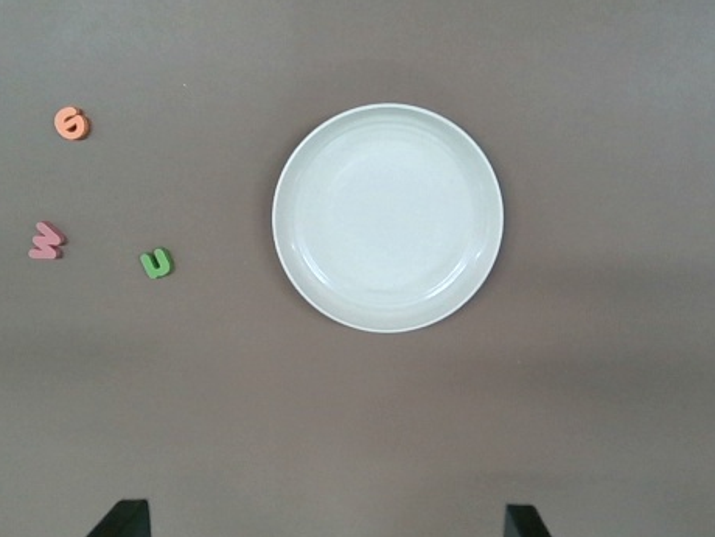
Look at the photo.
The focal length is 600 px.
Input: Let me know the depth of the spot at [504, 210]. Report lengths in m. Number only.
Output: 0.535
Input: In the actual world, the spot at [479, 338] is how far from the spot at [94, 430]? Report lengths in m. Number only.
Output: 0.398
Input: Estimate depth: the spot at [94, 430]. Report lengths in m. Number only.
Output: 0.607
